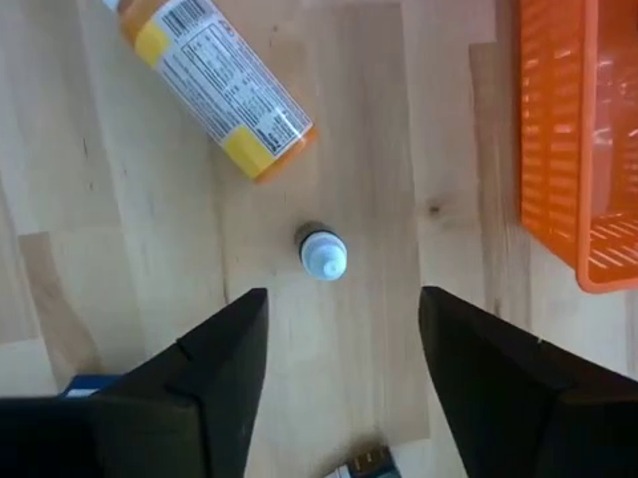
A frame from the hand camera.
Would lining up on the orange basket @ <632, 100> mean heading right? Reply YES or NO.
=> YES
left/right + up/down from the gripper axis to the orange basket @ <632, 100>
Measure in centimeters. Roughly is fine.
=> Right by 14 cm, up by 4 cm
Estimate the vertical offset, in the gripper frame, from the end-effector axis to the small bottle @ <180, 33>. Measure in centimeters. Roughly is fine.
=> Up by 7 cm
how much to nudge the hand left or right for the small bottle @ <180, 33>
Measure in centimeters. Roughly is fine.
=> Left by 6 cm
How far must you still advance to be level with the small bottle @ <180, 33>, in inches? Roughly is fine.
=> 3 in
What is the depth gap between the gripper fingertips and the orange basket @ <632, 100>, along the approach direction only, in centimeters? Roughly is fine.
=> 12 cm
